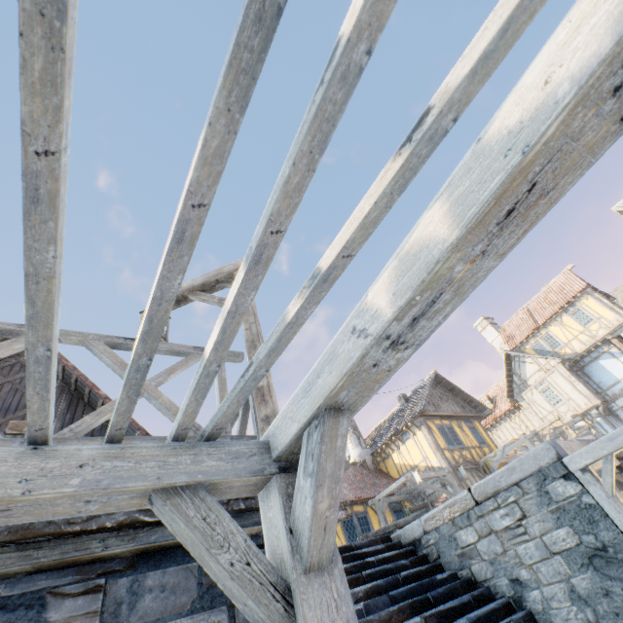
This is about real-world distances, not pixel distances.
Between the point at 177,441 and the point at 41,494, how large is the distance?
1.68ft

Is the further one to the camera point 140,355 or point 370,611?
point 370,611

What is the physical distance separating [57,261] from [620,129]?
1.56 metres

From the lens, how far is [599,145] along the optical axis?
0.87 metres

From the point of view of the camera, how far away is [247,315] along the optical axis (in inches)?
153

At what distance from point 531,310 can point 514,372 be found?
17.8ft

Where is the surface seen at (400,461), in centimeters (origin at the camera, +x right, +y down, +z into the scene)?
(537, 908, 1880)

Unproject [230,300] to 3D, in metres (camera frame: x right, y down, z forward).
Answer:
(-0.28, -0.04, 1.08)

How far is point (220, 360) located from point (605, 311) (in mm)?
27435

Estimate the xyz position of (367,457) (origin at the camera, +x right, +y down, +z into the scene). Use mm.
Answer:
(3608, 9380, 20078)

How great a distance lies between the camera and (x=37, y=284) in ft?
2.74

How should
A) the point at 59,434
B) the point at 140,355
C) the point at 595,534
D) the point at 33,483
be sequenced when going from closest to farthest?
1. the point at 140,355
2. the point at 33,483
3. the point at 59,434
4. the point at 595,534

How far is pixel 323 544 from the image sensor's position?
1424mm

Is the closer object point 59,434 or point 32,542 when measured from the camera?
point 32,542

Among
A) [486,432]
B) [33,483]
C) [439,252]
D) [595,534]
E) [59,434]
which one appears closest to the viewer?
[439,252]

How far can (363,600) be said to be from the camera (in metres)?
4.83

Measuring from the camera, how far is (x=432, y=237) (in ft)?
3.42

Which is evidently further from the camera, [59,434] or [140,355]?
[59,434]

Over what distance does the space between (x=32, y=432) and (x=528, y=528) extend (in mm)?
6429

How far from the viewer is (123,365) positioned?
2592 mm

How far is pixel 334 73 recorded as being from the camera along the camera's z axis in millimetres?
698

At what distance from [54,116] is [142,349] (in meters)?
0.70

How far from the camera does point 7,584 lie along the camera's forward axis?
61.2 inches
